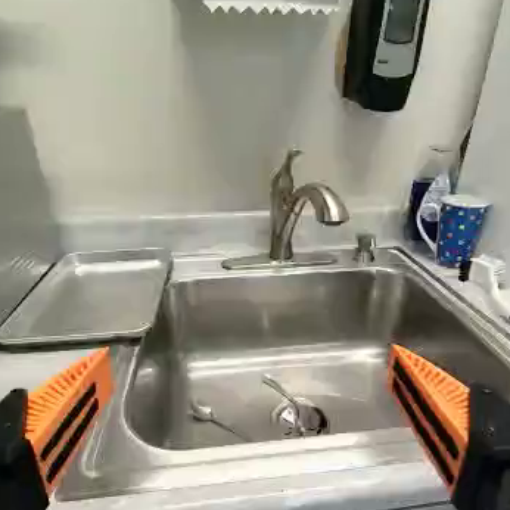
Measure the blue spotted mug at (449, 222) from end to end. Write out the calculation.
True size ≈ 14.6 cm
Edge pixels: (437, 260), (458, 195)
Size in pixels = sqrt((458 - 437)^2 + (260 - 195)^2) = 68 px
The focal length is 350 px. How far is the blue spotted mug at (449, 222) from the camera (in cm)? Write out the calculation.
Depth = focal length * true size / size in pixels = 350 * 14.6 / 68 = 75.1 cm
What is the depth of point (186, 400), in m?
0.707
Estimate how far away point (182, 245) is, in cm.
84.1
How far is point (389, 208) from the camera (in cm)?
86.6
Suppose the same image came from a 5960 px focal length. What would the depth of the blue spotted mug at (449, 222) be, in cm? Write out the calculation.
Depth = focal length * true size / size in pixels = 5960 * 14.6 / 68 = 1279.6 cm
